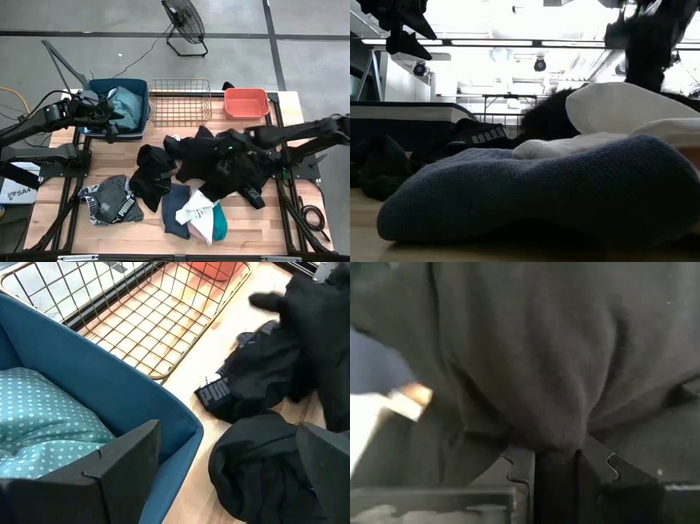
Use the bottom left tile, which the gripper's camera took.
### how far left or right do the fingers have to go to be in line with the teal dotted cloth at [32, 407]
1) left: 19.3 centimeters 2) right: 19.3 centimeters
1

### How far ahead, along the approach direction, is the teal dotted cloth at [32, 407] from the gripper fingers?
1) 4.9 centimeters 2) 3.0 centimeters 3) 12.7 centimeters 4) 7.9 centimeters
3

